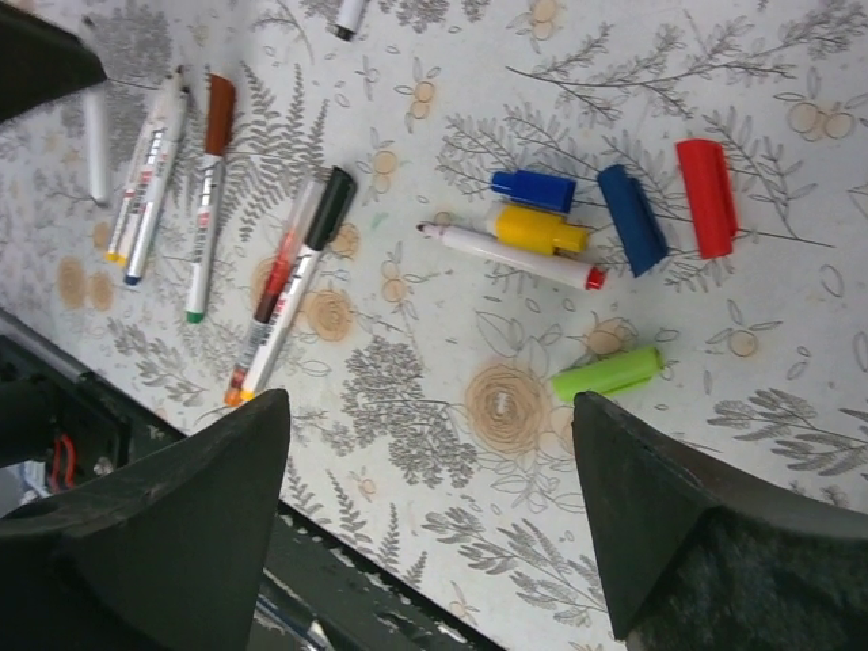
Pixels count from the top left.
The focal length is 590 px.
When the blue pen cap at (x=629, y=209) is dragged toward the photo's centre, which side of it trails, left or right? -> right
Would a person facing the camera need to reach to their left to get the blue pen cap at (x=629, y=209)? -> yes
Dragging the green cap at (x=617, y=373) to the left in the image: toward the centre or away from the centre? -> toward the centre
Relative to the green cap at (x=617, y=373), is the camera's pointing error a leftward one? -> yes
